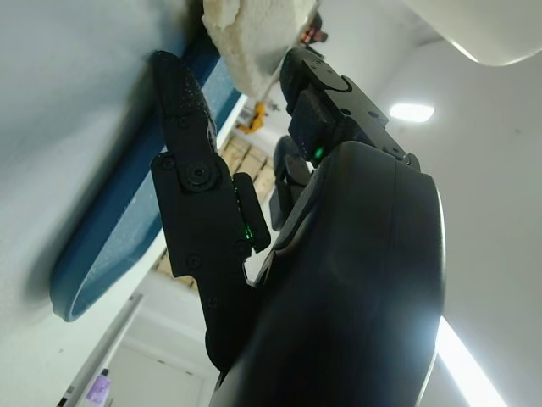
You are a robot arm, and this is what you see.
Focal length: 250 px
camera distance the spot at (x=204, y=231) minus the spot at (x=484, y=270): -7.2 feet.
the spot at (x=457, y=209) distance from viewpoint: 8.6 feet.
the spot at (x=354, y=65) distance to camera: 13.7 feet.
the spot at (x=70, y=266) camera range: 0.3 feet.
